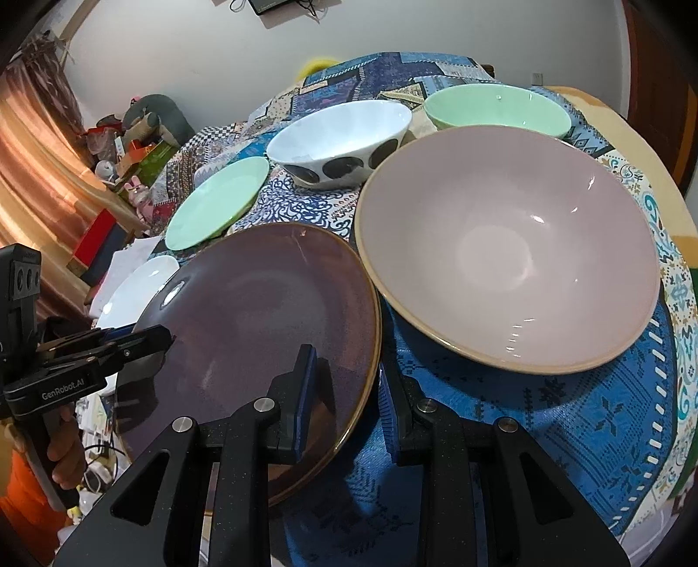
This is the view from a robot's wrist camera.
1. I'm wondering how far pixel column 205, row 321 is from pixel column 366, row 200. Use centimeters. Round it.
I get 14 cm.
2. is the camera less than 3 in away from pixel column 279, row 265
Nope
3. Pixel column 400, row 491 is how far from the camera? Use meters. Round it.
Looks like 0.09 m.
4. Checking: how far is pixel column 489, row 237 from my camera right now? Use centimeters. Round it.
14 cm or so.
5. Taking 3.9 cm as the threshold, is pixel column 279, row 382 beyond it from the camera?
Yep
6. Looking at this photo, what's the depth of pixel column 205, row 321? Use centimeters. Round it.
I'd estimate 17 cm.
